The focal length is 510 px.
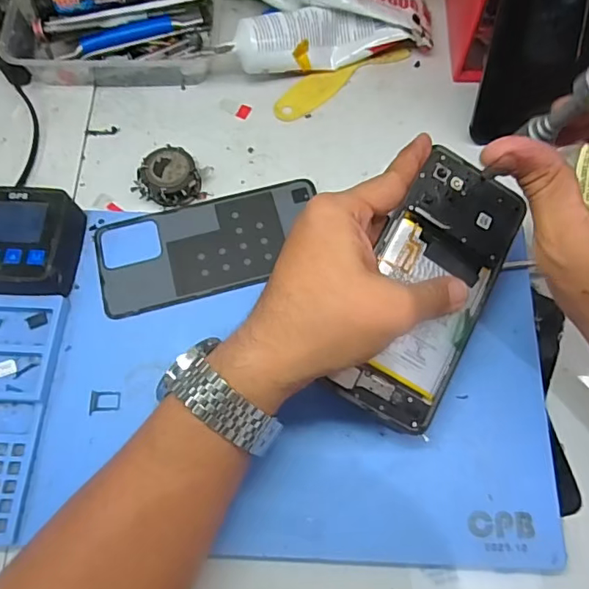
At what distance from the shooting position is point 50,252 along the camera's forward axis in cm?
33.1

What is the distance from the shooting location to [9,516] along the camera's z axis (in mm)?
295

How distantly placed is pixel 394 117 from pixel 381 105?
1.6cm

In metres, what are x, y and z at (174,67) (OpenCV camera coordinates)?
(-0.097, -0.185, 0.423)

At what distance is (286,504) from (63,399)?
15.3cm

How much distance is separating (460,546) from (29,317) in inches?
11.86

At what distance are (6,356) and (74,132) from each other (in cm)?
18.8

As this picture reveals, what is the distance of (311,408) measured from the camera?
31.5 cm

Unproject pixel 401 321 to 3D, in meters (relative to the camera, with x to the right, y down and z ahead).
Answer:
(0.052, 0.013, 0.245)

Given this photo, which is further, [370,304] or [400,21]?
[400,21]

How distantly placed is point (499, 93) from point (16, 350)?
374mm

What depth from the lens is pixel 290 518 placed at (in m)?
0.29

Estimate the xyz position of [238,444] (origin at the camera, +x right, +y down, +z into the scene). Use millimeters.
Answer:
(-27, 73, 249)

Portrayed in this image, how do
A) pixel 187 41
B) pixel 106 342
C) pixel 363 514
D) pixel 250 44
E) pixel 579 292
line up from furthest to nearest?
pixel 187 41, pixel 250 44, pixel 106 342, pixel 363 514, pixel 579 292

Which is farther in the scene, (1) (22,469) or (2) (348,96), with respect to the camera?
(2) (348,96)

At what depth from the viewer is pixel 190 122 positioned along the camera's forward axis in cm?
41.8

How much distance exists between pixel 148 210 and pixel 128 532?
0.754ft

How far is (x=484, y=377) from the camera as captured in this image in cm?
31.9

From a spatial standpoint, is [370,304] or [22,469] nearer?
[370,304]

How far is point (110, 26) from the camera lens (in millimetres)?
435

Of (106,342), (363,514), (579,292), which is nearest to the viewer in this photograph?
(579,292)

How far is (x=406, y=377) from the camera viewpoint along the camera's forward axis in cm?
29.0

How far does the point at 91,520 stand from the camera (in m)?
0.23
